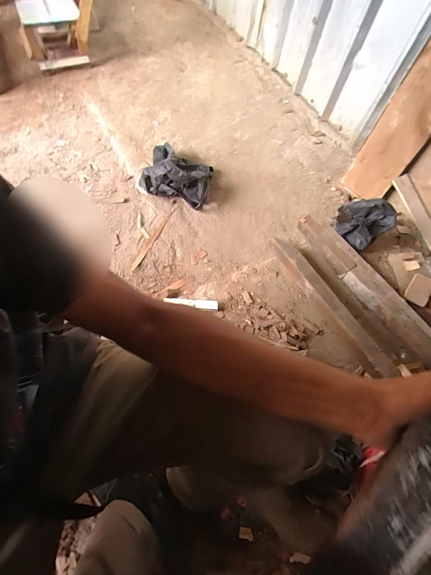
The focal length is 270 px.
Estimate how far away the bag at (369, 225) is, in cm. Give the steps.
Endpoints: (341, 236), (387, 201)
True size ≈ 19.1 cm
Size in pixels = √((387 − 341)² + (236 − 201)²) = 58 px
Depth = focal length × true size ÷ size in pixels = 270 × 19.1 ÷ 58 = 88.9 cm
